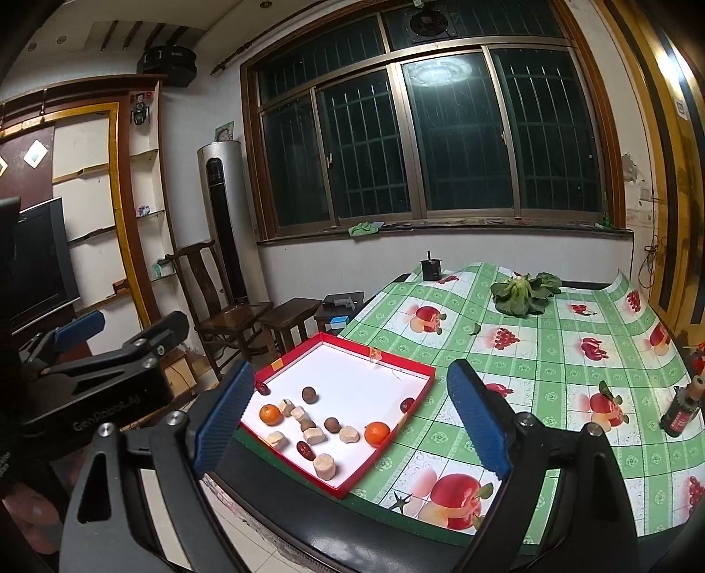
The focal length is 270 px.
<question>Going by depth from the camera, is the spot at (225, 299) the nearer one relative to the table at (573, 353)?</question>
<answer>No</answer>
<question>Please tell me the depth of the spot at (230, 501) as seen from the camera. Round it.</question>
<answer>23cm</answer>
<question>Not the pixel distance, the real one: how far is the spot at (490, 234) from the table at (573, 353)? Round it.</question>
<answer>109cm</answer>
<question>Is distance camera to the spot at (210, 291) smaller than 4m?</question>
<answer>Yes</answer>
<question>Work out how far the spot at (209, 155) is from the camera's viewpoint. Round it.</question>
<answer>159cm</answer>
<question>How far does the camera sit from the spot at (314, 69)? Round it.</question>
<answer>157cm</answer>
